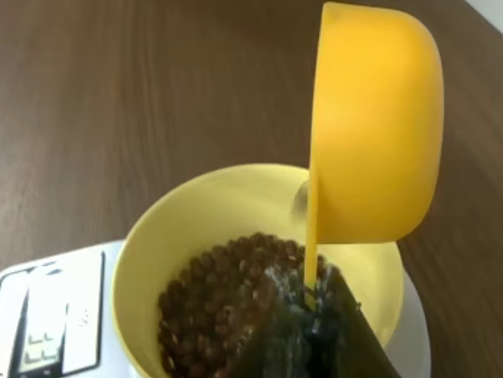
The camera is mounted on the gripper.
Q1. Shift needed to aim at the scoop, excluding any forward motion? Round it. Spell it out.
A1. One centimetre right, then three centimetres up

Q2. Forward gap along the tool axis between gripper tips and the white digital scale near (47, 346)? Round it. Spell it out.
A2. Nine centimetres

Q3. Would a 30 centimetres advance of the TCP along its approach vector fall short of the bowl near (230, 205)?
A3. No

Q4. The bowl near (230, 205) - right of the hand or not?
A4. No

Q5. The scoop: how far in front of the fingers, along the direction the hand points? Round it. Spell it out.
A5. Two centimetres

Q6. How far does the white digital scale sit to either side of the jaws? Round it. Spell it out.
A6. Thirteen centimetres left

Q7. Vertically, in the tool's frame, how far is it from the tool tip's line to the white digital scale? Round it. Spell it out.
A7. Twelve centimetres down

